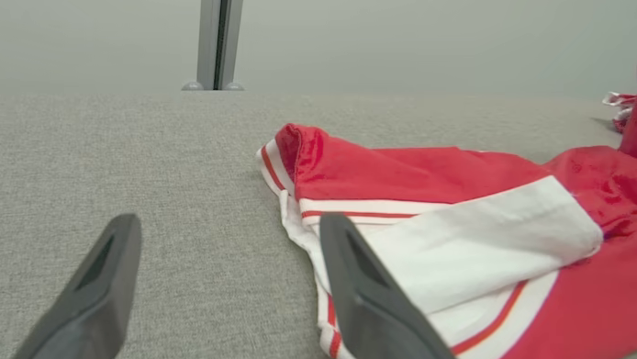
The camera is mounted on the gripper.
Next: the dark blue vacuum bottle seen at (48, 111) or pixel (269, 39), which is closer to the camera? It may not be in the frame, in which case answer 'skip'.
skip

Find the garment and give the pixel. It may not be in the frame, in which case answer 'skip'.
(480, 257)

